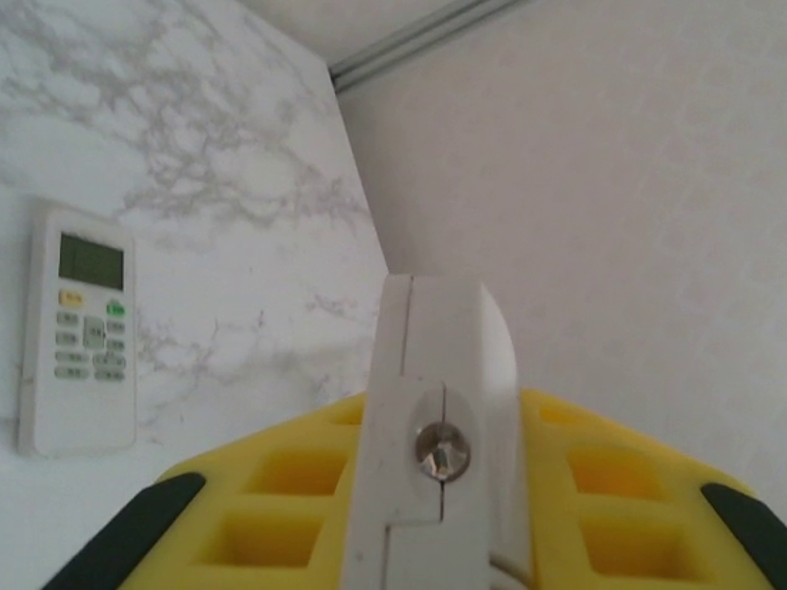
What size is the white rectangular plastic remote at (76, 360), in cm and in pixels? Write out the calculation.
Physical span ≈ 13.0 cm
Edges: (76, 211), (76, 453)
Span in the image = 453 - 211 = 242 px
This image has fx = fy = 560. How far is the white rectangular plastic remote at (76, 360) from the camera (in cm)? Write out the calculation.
Distance = focal length · physical span / span in the image = 560 · 13.0 / 242 = 30.1 cm
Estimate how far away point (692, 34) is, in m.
0.68
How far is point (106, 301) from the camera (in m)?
0.31
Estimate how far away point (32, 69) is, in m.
0.33
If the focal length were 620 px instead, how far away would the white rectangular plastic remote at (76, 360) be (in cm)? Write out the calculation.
Distance = focal length · physical span / span in the image = 620 · 13.0 / 242 = 33.3 cm
